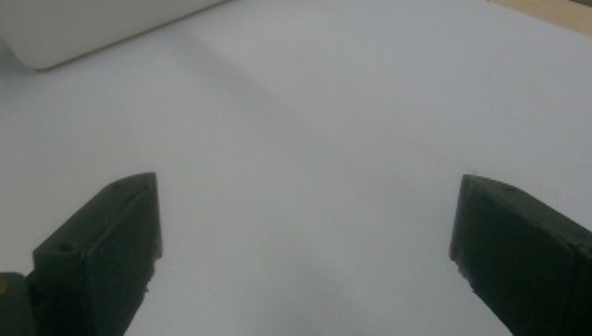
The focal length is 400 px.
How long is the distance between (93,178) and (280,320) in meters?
0.143

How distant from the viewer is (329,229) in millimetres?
206

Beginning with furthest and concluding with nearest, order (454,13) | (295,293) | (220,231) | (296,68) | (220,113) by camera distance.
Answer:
(454,13) → (296,68) → (220,113) → (220,231) → (295,293)

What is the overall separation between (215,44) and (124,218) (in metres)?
0.283

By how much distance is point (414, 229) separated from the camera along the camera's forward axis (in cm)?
20.5

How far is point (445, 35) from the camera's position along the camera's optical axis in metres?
0.329

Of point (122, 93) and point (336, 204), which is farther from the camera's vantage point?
point (122, 93)

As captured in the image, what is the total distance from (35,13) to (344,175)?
25.5 centimetres

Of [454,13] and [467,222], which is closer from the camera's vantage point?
[467,222]

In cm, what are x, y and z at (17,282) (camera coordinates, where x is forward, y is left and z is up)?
(6.0, 4.5, -1.8)

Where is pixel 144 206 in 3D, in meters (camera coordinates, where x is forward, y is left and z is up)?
(0.084, 0.033, -0.008)

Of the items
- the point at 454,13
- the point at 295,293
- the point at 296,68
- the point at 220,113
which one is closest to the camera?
the point at 295,293

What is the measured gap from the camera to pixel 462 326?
172mm

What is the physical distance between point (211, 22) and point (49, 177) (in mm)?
198

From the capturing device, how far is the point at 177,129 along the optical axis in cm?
26.0

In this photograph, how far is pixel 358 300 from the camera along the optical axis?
0.181 metres

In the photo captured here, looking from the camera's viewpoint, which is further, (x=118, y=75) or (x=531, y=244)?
(x=118, y=75)

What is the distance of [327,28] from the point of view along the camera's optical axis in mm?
341

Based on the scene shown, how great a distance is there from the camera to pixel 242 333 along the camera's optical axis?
0.561 feet

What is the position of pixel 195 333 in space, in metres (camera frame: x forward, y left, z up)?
(0.171, 0.045, -0.073)

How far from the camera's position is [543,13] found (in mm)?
389

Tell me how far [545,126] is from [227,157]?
0.649ft

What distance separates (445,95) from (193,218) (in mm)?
187
